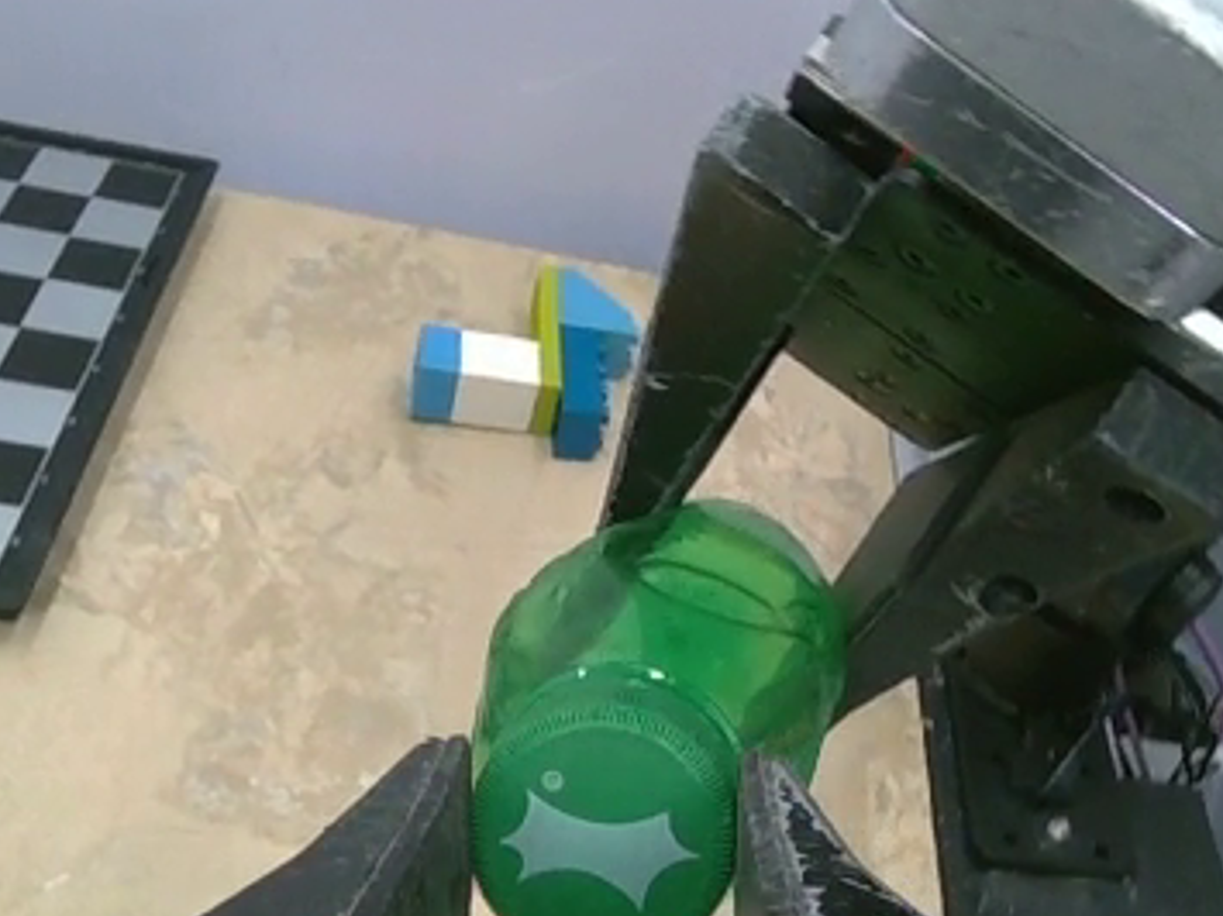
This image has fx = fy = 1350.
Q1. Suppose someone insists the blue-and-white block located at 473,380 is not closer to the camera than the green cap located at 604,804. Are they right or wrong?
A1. right

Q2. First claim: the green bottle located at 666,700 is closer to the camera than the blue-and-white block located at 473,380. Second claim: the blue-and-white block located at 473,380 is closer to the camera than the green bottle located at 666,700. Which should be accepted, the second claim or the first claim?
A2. the first claim

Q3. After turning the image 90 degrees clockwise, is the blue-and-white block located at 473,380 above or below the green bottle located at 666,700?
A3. above

